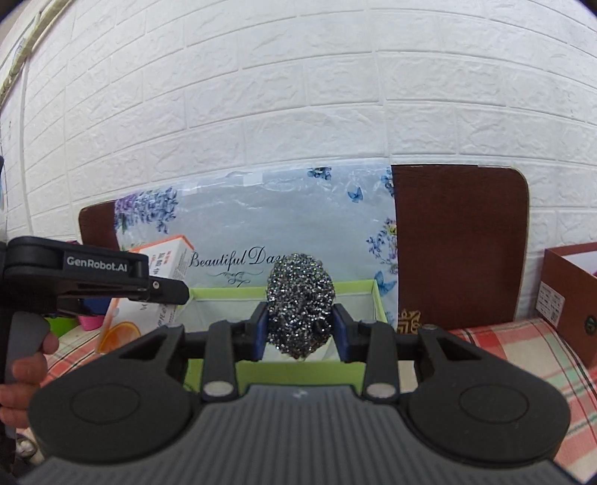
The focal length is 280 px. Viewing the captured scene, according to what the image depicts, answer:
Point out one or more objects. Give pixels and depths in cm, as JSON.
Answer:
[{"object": "steel wool", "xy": [300, 299], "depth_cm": 13.4}]

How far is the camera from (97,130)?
0.428 m

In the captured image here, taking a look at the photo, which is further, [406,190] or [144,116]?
[144,116]

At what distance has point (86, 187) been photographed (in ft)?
1.551

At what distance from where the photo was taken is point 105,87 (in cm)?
40.1

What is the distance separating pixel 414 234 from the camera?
0.346m

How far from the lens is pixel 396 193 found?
33.8 cm

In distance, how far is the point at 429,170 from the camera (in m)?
0.322

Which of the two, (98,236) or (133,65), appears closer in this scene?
(133,65)

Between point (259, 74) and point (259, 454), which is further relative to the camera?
point (259, 74)

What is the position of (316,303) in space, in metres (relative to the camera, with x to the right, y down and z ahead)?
(0.008, 0.029, 0.132)

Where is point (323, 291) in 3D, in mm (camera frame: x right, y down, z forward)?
(12, 24, 137)

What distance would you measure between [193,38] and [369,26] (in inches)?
11.15

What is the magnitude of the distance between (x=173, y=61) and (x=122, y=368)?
489 mm

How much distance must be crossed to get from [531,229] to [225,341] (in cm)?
45.7

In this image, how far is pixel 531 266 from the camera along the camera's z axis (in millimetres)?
332

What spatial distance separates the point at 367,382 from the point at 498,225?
1.210ft

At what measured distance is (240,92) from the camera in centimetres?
36.1
